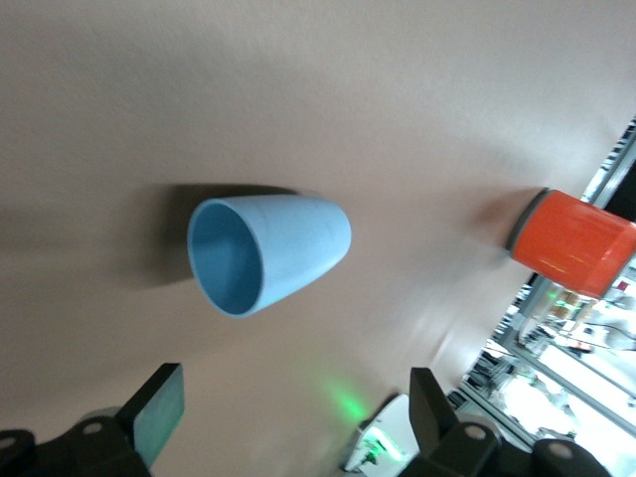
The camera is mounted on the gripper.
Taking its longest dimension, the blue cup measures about 5 in.
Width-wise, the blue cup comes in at 3 in.
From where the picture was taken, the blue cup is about 9 in away.
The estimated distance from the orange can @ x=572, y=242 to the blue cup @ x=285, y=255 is 29 in.
